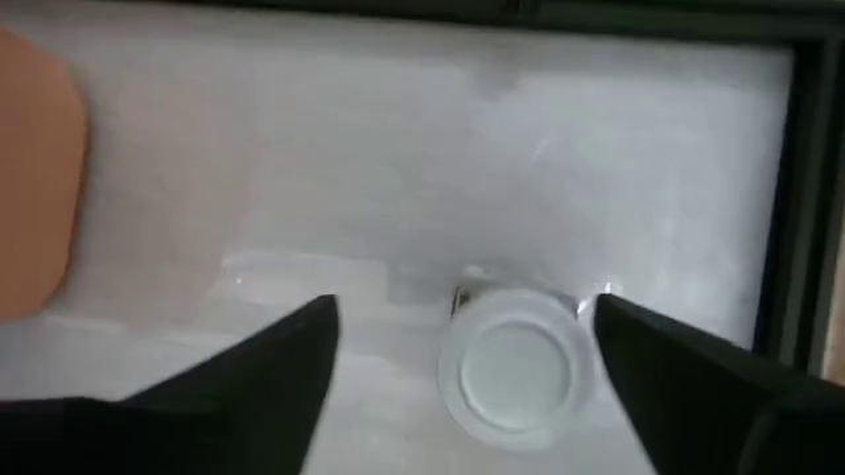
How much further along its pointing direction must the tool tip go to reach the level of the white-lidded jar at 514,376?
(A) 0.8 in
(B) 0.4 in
(B) 0.4 in
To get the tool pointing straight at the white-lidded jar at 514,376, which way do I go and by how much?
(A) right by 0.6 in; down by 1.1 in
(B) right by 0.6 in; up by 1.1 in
(A) right by 0.6 in; down by 1.1 in
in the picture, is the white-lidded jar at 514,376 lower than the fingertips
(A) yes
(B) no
(A) yes
